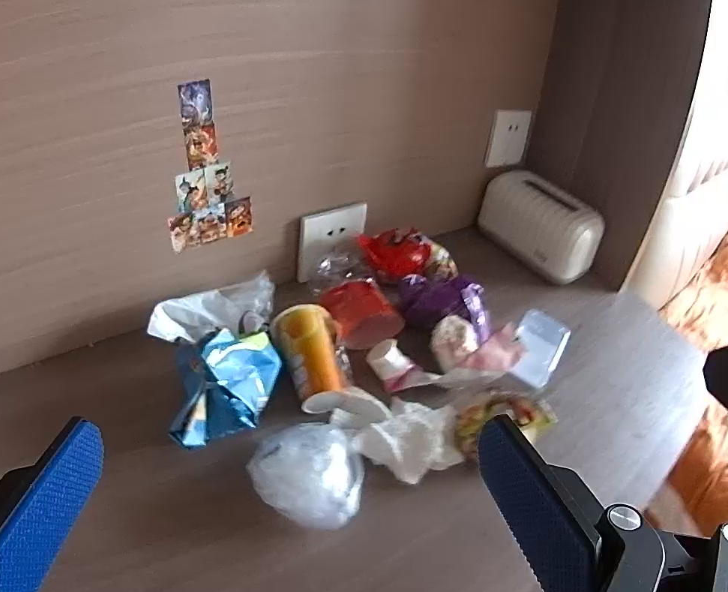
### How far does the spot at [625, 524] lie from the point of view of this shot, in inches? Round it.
approx. 3 inches

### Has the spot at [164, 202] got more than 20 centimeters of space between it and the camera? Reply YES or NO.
YES

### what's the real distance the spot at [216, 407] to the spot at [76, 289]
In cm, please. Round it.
approx. 18 centimeters

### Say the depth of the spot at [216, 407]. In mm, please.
approx. 329 millimeters

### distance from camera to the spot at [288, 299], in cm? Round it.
approx. 51 centimeters

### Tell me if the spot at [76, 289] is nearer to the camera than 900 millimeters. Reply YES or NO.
YES

